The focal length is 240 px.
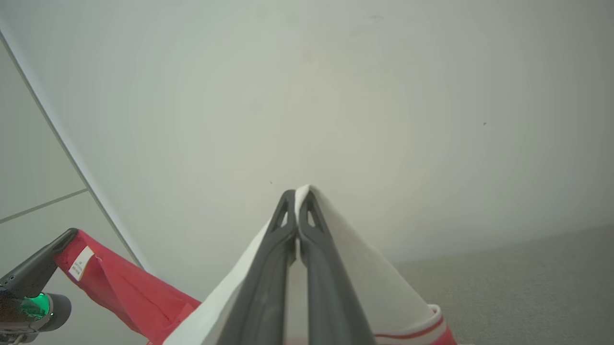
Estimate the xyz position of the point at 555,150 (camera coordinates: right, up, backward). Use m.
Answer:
(0.504, 0.043, -0.450)

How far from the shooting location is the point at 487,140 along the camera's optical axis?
0.492 metres

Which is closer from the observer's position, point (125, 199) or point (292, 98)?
point (292, 98)

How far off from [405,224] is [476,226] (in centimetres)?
16.1

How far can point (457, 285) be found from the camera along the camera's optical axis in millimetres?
383

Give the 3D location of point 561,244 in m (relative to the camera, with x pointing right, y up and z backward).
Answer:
(0.433, -0.123, -0.373)

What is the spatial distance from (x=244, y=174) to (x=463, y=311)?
0.638 m

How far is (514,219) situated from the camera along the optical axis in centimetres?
51.6

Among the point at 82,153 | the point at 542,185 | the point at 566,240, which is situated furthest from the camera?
the point at 82,153

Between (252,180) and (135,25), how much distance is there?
59.3 centimetres

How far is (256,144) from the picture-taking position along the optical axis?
0.714 metres

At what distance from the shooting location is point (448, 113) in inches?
19.91

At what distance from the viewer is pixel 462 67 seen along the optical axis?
47.2cm

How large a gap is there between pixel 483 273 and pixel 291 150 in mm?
506

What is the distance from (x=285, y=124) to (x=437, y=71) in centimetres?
38.3

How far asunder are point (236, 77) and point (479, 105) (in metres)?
0.601

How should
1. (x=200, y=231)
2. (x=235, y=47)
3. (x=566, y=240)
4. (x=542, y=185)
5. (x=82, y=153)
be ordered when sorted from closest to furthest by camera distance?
(x=566, y=240) → (x=542, y=185) → (x=235, y=47) → (x=200, y=231) → (x=82, y=153)

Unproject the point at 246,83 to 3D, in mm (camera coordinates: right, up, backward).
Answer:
(-166, 247, -662)

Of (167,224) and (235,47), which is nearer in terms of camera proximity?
(235,47)

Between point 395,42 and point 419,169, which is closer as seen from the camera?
point 395,42

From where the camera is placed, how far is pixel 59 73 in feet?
2.841

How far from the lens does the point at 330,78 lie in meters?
0.577

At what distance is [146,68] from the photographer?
0.751 meters
